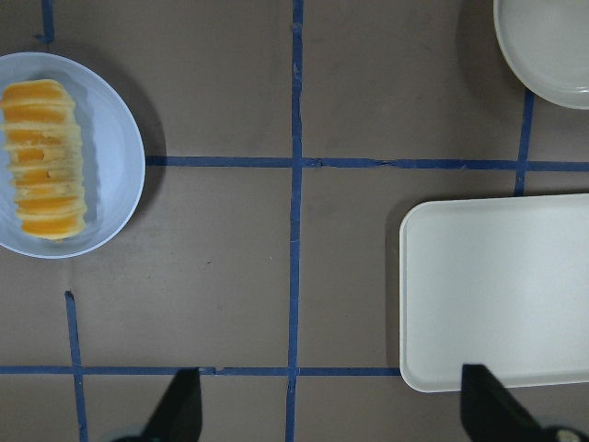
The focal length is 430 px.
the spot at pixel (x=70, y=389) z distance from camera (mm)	490
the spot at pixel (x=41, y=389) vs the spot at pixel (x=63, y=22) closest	spot at pixel (x=63, y=22)
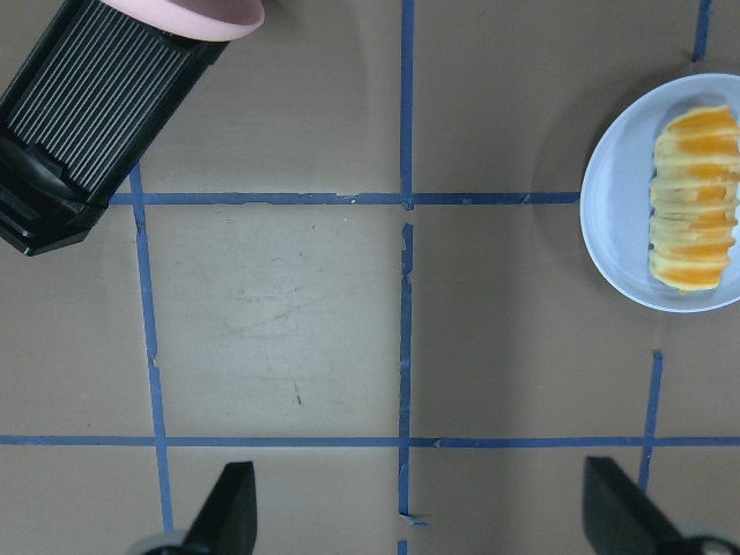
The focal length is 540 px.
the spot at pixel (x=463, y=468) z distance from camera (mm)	535
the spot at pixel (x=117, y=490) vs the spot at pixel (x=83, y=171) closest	spot at pixel (x=83, y=171)
